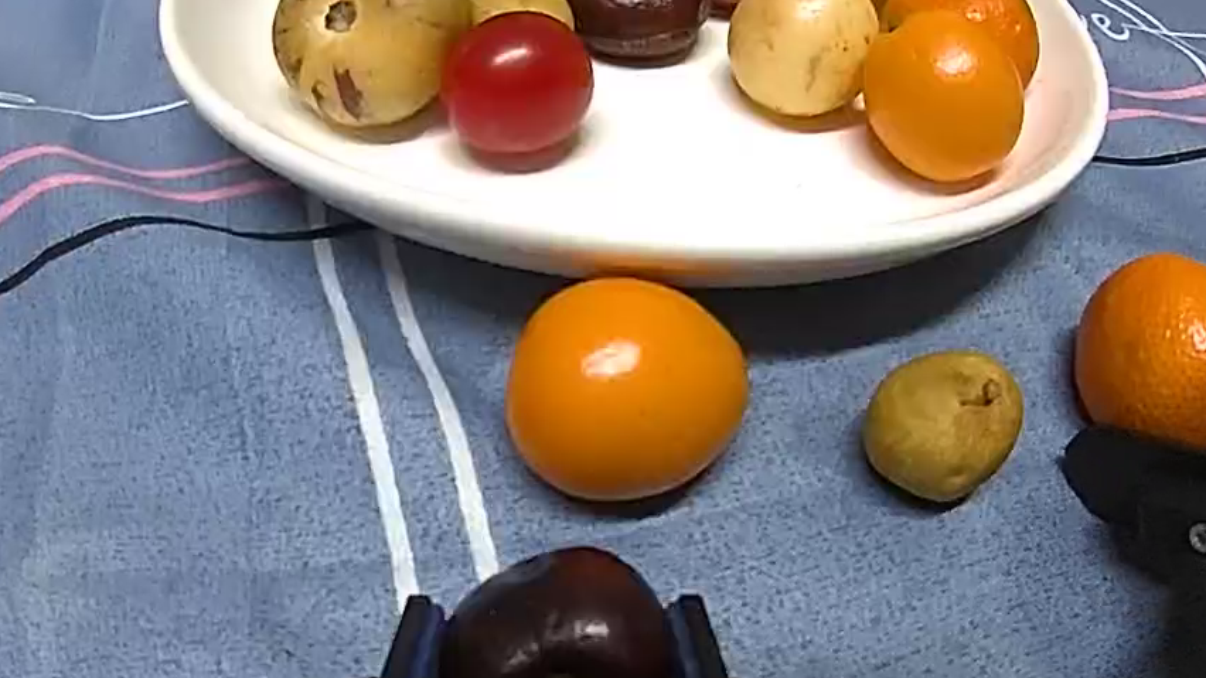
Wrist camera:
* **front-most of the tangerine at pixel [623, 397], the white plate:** tangerine
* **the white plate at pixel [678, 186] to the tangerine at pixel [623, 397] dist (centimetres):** 7.7
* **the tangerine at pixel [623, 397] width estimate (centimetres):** 3.7
